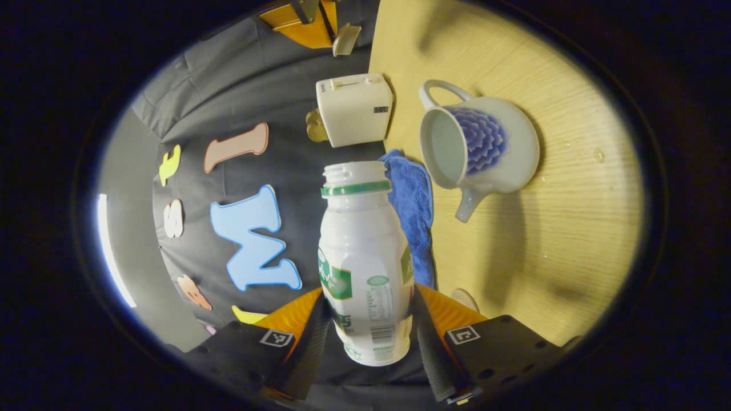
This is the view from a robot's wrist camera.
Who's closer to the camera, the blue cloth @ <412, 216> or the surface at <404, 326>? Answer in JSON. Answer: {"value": "surface at <404, 326>"}
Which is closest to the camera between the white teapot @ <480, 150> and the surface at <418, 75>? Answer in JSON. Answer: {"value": "white teapot @ <480, 150>"}
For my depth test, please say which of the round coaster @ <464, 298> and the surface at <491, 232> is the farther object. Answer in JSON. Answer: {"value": "round coaster @ <464, 298>"}
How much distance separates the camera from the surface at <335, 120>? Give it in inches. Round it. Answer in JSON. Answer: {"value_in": 14}
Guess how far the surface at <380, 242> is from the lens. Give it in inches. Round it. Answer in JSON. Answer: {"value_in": 4}
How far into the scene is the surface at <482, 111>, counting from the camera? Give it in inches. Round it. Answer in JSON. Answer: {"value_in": 3}
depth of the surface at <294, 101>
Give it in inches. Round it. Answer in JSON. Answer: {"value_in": 21}
